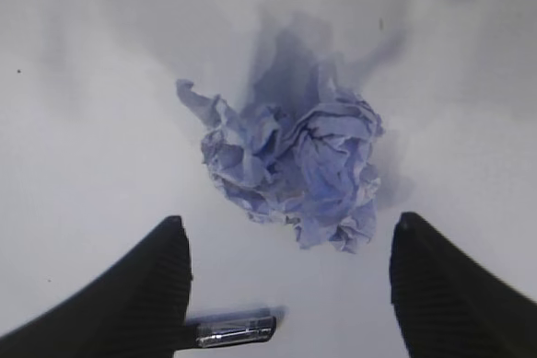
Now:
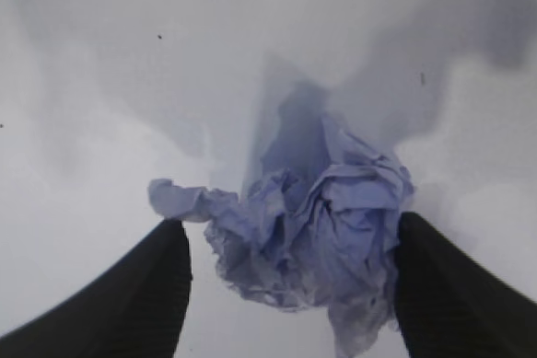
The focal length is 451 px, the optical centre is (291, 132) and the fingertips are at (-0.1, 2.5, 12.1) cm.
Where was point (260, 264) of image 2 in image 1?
[252, 165]
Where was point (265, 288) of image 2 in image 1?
[251, 186]
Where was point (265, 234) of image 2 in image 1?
[262, 141]
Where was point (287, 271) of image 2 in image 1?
[274, 173]
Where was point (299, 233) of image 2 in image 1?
[284, 152]
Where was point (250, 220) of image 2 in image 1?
[250, 131]
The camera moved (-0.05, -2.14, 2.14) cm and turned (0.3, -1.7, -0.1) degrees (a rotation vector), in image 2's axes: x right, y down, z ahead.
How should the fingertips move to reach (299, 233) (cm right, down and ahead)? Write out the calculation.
Match in image 1: (284, 152)
Lens distortion: small
Corrected for the turn = (284, 152) rotated by (-0.3, 1.7, 0.1) degrees = (297, 154)
Parallax in y = 154 - 233 = -79 px
Pixels from centre = 154 - 132 = 22 px
Depth = (focal length × move down - pixels from centre × move ahead) / parallax = (451 × (-2.14) - 22 × 2.14) / (-79) = (-965.14 - 47.08) / (-79) = -1012.22 / (-79) = 12.8 cm
Right of the camera = (x - centre x) × depth / focal length = (299 - 291) × 12.8 / 451 = 0.2 cm
Down from the camera = (y - centre y) × depth / focal length = (233 - 132) × 12.8 / 451 = 2.9 cm
Offset = (right, down, depth) - fingertips = (0.2, 2.9, 12.8) - (-0.1, 2.5, 12.1) = (0.3, 0.4, 0.7) cm
Between the fingers? yes
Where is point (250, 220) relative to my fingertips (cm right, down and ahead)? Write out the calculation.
Match in image 1: (250, 131)
Lens distortion: small
Corrected for the turn = (250, 131) rotated by (-0.3, 1.7, 0.1) degrees = (263, 133)
Parallax in y = 133 - 220 = -87 px
Pixels from centre = 133 - 132 = 1 px
Depth = (focal length × move down - pixels from centre × move ahead) / parallax = (451 × (-2.14) - 1 × 2.14) / (-87) = (-965.14 - 2.14) / (-87) = -967.28 / (-87) = 11.1 cm
Right of the camera = (x - centre x) × depth / focal length = (250 - 291) × 11.1 / 451 = -1.0 cm
Down from the camera = (y - centre y) × depth / focal length = (220 - 132) × 11.1 / 451 = 2.2 cm
Offset = (right, down, depth) - fingertips = (-1.0, 2.2, 11.1) - (-0.1, 2.5, 12.1) = (-0.9, -0.3, -1.0) cm
Between the fingers? yes
